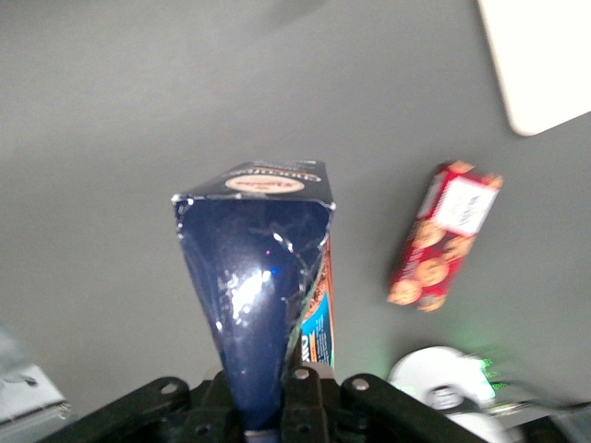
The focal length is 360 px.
The front-to-back separation from the surface at (241, 241) back to the surface at (460, 327) is 51 cm.
The front-to-back separation from the surface at (316, 255) back to the tray @ (545, 54) is 37 cm.
The front-to-back separation from the surface at (255, 321) back to the surface at (495, 56) is 37 cm.
From the lens, the surface at (288, 222) is about 9 cm away.
The Euclidean distance from the tray @ (545, 54) to the surface at (495, 56) measures 6 cm.
Measured point to point, the surface at (134, 400) and the surface at (316, 255) are 7 cm apart.
